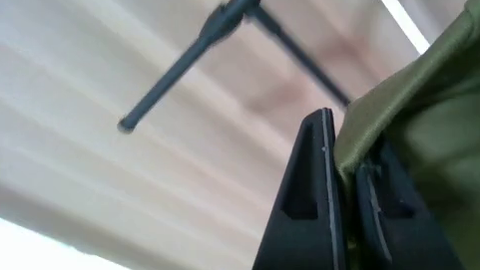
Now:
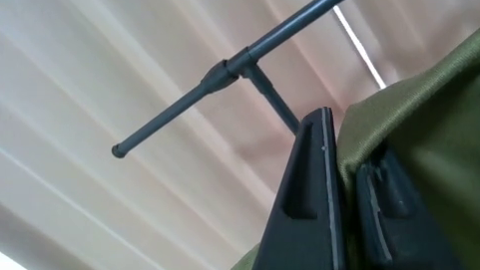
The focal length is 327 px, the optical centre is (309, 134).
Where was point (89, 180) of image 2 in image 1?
[102, 158]
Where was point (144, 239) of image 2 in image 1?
[169, 207]
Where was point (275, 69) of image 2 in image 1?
[275, 10]
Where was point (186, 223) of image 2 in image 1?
[208, 186]
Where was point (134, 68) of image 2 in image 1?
[120, 32]
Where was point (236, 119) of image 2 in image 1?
[240, 73]
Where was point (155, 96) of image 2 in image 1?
[149, 60]
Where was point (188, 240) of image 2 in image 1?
[213, 202]
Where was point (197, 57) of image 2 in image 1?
[186, 9]
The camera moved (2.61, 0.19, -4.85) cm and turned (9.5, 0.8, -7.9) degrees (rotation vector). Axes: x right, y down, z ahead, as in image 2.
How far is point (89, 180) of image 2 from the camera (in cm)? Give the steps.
Match in image 1: (102, 158)
Lens distortion: small
Without the rotation = (102, 158) rotated by (-9.5, -0.8, 7.9) degrees = (86, 184)
Shift in y = 184 − 180 = 4 px, too small to triangulate
Depth by eye ≈ 91.1 cm
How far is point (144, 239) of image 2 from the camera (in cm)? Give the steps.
Match in image 1: (169, 207)
Lens distortion: small
Without the rotation = (169, 207) rotated by (-9.5, -0.8, 7.9) degrees = (144, 245)
Shift in y = 245 − 239 = 6 px, too small to triangulate
Depth by eye ≈ 104.8 cm
